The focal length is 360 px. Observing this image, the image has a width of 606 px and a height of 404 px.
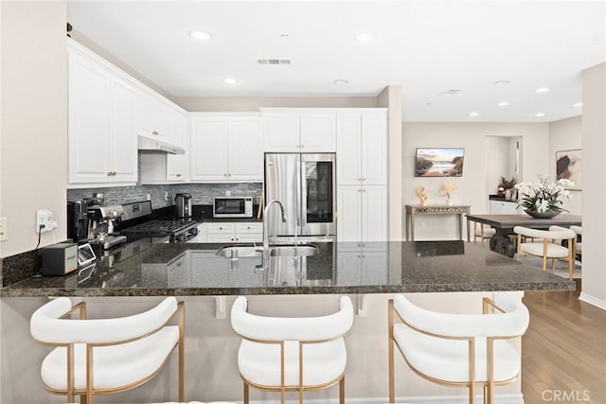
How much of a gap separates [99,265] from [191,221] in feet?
7.99

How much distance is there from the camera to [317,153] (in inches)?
183

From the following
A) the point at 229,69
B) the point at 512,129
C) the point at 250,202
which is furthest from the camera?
the point at 512,129

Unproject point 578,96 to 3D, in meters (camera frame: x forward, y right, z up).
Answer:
(5.33, 4.02, 1.54)

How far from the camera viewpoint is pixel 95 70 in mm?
2480

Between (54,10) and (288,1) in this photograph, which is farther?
(288,1)

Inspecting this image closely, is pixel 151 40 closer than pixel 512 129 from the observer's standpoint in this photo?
Yes

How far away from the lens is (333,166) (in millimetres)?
4648

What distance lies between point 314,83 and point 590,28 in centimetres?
266

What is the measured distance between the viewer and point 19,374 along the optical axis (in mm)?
1757

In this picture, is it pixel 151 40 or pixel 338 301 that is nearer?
pixel 338 301

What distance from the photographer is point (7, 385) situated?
66.5 inches

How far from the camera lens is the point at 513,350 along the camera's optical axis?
62.7 inches

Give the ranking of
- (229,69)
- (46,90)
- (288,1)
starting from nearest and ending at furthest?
(46,90), (288,1), (229,69)

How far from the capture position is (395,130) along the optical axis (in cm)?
461

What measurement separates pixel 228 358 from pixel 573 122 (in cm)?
800

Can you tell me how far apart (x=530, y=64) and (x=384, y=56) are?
5.39 ft

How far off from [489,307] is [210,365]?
1572 millimetres

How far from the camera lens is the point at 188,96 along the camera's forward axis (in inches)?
202

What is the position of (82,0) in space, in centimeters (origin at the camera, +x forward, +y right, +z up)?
(245, -148, 135)

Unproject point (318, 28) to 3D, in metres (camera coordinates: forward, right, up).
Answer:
(2.89, 0.12, 1.37)

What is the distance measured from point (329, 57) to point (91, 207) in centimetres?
247

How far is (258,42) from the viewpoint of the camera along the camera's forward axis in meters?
3.17
